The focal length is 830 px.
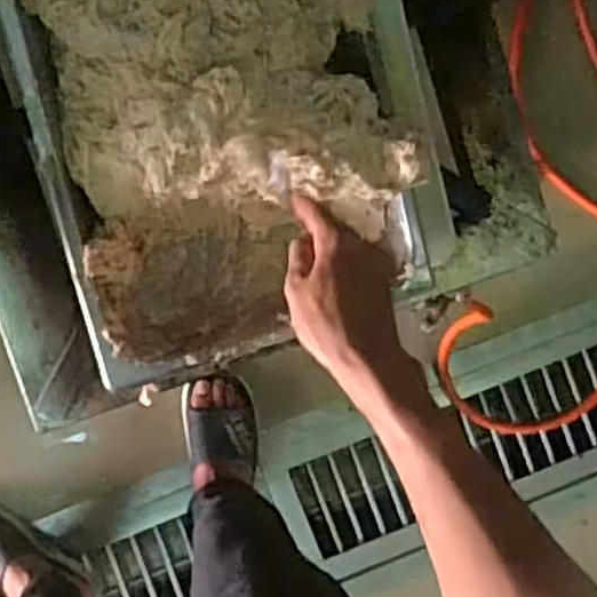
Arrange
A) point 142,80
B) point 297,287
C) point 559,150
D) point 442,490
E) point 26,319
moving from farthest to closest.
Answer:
point 559,150 → point 26,319 → point 142,80 → point 297,287 → point 442,490

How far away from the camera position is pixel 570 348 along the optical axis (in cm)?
157.0

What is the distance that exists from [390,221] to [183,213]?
0.208m

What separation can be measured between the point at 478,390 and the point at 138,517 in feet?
2.144

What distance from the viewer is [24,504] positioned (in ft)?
4.689

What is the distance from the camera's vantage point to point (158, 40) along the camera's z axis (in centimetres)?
67.6

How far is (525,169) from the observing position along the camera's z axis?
94.1cm

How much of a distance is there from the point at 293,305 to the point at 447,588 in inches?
8.05

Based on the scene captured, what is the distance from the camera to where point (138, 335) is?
2.693 feet

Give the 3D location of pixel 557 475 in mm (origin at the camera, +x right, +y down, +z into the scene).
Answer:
(492, 333, 1606)

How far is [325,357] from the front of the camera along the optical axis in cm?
54.8

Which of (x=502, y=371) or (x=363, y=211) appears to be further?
(x=502, y=371)

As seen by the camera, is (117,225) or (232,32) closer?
(232,32)

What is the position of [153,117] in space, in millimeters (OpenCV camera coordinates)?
(-123, -154, 694)

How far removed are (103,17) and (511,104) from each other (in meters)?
0.485

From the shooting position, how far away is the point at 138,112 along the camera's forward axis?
702 mm

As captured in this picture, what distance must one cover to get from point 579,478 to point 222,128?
3.843ft

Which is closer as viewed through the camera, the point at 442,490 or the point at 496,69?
the point at 442,490

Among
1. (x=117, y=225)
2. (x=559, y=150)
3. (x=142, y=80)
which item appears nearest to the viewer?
(x=142, y=80)

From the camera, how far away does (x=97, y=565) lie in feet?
4.809

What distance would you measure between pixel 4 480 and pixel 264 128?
37.80 inches

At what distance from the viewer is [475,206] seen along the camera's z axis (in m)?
0.945

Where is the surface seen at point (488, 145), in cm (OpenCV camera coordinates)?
(21.9, -17.7, 94.6)
